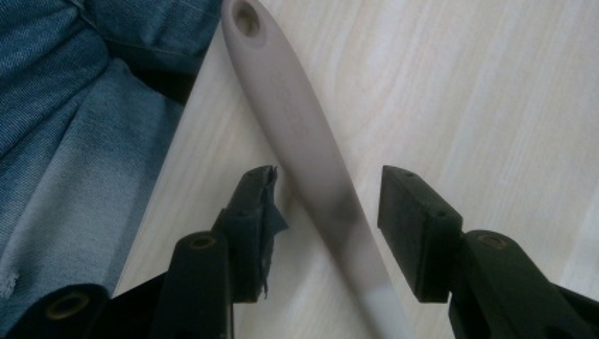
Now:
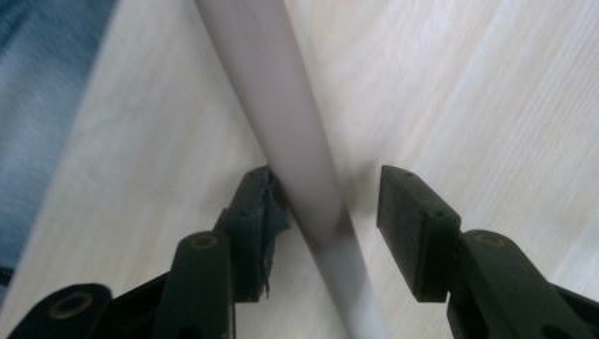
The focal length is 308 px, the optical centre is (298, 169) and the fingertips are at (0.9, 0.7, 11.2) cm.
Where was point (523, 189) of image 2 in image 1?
[518, 221]
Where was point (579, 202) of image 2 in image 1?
[565, 227]
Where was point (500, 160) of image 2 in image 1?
[495, 200]
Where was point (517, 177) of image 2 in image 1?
[511, 212]
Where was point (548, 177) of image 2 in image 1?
[536, 209]
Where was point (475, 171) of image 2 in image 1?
[477, 210]
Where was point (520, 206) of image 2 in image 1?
[518, 236]
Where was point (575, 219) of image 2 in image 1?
[564, 242]
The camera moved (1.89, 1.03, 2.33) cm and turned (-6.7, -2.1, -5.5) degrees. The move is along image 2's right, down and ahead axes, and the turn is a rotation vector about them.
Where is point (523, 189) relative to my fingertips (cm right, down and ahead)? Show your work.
Match in image 1: (518, 221)
Lens distortion: small
Corrected for the turn = (518, 221) rotated by (6.7, 2.1, 5.5) degrees = (527, 207)
Shift in y = 207 − 189 = 18 px
Pixels from centre = 207 − 169 = 38 px
Depth = (focal length × move down − pixels from centre × move ahead) / shift = (308 × 1.03 − 38 × 2.33) / 18 = (317.24 − 88.54) / 18 = 228.7 / 18 = 12.7 cm
Right of the camera = (x − centre x) × depth / focal length = (523 − 298) × 12.7 / 308 = 9.3 cm
Down from the camera = (y − centre y) × depth / focal length = (189 − 169) × 12.7 / 308 = 0.8 cm
Offset = (right, down, depth) − fingertips = (9.3, 0.8, 12.7) − (0.9, 0.7, 11.2) = (8.4, 0.1, 1.5) cm
Between the fingers? no
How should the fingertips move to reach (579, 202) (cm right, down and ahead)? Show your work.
Match in image 1: (565, 227)
Lens distortion: small
Corrected for the turn = (565, 227) rotated by (6.7, 2.1, 5.5) degrees = (574, 218)
Shift in y = 218 − 202 = 16 px
Pixels from centre = 218 − 169 = 49 px
Depth = (focal length × move down − pixels from centre × move ahead) / shift = (308 × 1.03 − 49 × 2.33) / 16 = (317.24 − 114.17) / 16 = 203.07 / 16 = 12.7 cm
Right of the camera = (x − centre x) × depth / focal length = (579 − 298) × 12.7 / 308 = 11.6 cm
Down from the camera = (y − centre y) × depth / focal length = (202 − 169) × 12.7 / 308 = 1.4 cm
Offset = (right, down, depth) − fingertips = (11.6, 1.4, 12.7) − (0.9, 0.7, 11.2) = (10.7, 0.7, 1.5) cm
Between the fingers? no
